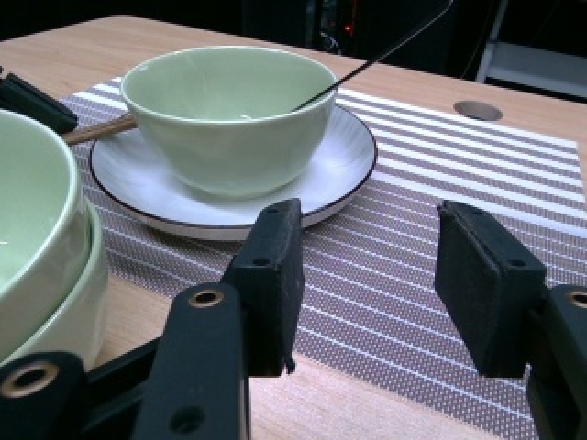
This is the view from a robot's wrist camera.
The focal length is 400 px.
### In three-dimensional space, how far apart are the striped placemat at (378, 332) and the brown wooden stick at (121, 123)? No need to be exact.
That's roughly 8in.

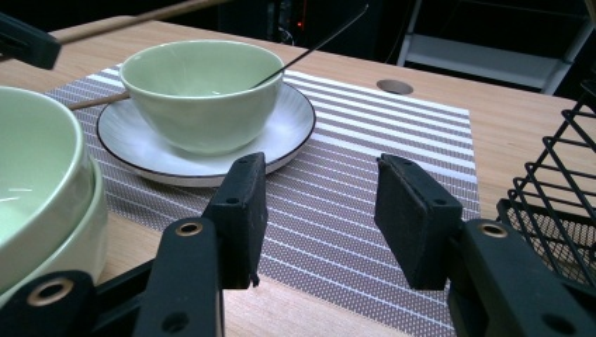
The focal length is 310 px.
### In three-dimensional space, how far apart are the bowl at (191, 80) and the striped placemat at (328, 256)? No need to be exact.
That's roughly 8in.

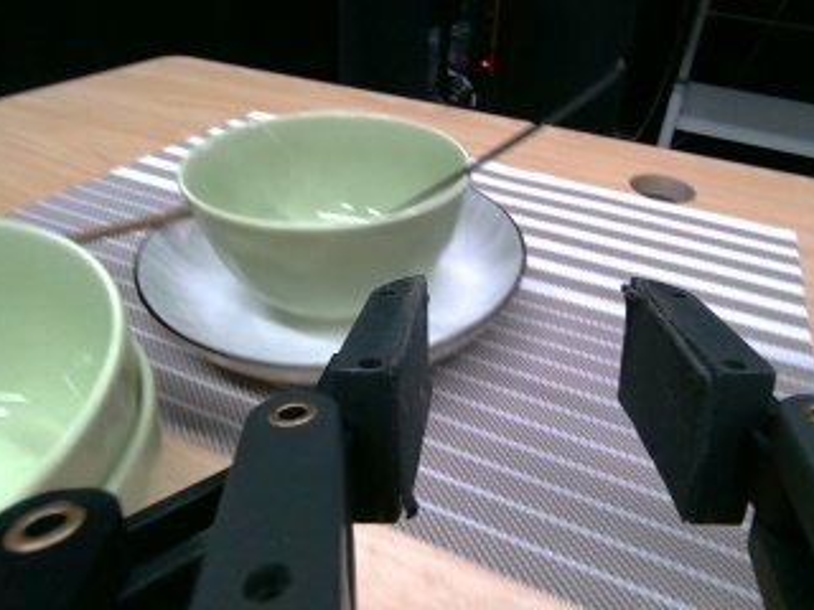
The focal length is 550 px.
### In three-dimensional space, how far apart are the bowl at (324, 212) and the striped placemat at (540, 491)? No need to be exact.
That's roughly 7in.

